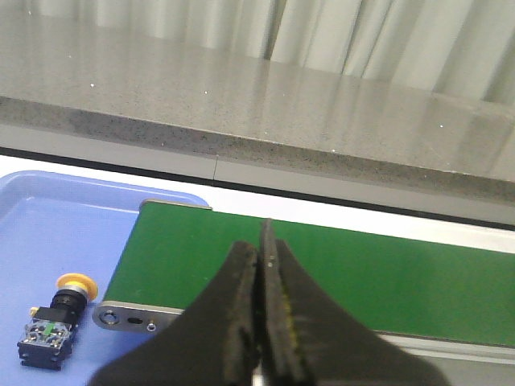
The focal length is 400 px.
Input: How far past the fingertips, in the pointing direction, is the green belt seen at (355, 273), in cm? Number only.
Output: 24.2
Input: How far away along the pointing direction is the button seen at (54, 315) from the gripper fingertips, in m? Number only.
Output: 0.178
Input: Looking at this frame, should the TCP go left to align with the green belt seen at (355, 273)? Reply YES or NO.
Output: NO
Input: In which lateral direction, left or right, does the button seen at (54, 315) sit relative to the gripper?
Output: left
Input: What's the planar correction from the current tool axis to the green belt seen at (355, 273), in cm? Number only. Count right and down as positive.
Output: [10.1, 15.8]
